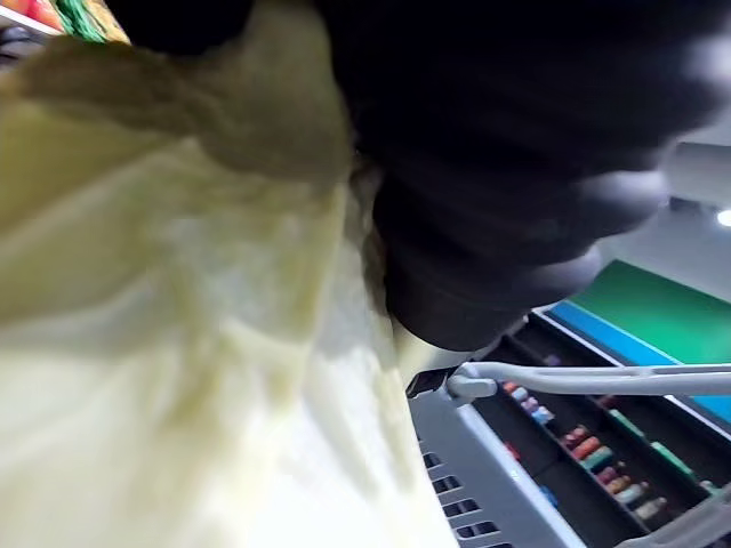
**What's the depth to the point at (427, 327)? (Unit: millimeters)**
85 mm

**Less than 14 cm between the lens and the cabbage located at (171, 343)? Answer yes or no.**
yes

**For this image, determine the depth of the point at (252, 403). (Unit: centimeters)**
6.1 cm

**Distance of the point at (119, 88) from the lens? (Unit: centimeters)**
7.0 cm

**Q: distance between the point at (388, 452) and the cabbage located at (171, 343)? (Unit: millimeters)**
48 mm

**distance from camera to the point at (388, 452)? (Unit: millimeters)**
73 mm

